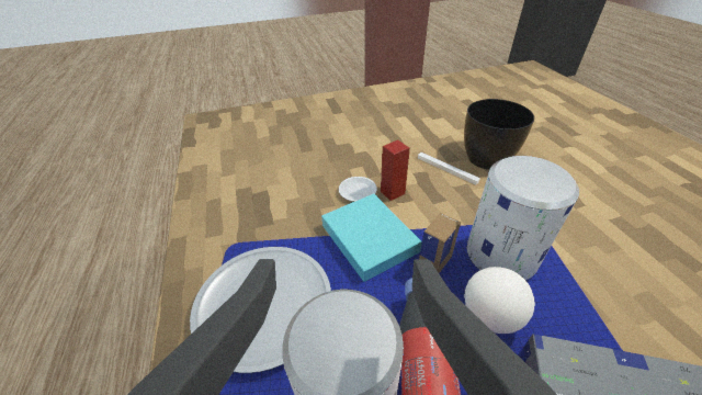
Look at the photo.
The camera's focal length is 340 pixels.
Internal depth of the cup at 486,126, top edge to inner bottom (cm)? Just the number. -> 7.3
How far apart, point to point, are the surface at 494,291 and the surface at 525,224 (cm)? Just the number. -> 6.4
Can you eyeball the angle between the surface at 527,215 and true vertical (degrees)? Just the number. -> 0
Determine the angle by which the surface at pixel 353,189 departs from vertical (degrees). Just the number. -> 88
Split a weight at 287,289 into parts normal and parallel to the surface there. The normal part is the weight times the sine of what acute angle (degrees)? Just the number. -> 90
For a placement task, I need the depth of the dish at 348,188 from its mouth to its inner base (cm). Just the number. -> 0.6
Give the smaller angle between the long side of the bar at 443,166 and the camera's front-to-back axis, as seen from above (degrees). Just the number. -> 45
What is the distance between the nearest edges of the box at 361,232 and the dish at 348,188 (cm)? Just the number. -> 0.5
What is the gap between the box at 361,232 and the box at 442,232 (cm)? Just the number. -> 0.8
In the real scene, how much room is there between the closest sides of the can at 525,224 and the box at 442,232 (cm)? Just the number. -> 1.7
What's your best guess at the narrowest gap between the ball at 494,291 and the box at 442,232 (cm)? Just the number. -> 3.3
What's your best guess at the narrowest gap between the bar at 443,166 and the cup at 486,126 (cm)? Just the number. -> 2.5
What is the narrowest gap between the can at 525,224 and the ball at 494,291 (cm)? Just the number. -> 1.3
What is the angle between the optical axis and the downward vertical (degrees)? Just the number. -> 48
